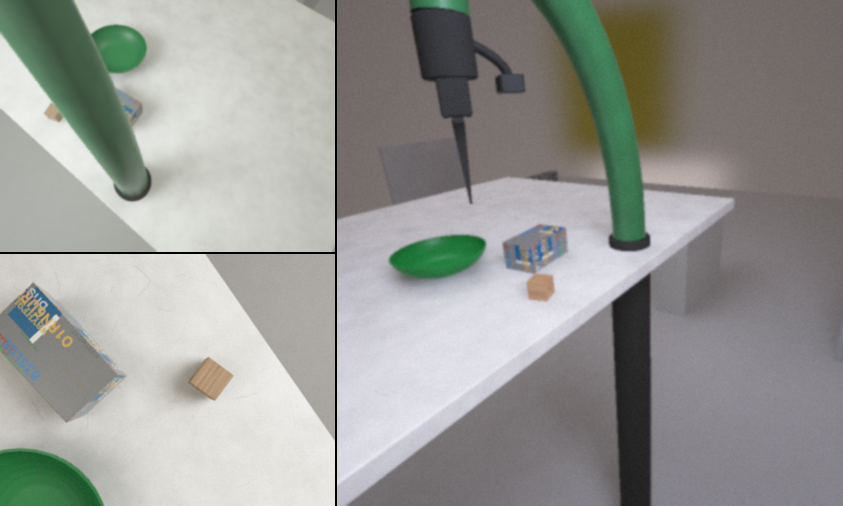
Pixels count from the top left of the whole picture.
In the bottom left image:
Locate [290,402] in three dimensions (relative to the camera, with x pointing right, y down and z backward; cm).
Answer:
(14.1, 2.6, -30.4)

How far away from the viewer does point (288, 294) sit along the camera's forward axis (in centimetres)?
121.0

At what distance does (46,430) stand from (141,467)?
0.389 feet

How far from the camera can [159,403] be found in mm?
305

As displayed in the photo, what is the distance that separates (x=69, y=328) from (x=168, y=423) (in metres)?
0.146

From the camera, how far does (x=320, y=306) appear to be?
120.8 cm

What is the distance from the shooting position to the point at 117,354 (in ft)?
1.005

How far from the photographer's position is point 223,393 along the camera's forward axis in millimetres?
305

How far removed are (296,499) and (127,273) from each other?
322mm

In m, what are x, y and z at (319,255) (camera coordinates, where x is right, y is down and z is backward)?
(0.679, -0.552, -1.211)

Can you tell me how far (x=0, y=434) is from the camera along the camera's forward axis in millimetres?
307

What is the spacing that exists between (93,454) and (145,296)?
0.191 metres

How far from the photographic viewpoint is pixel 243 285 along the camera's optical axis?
121.2cm

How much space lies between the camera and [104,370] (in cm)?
25.1
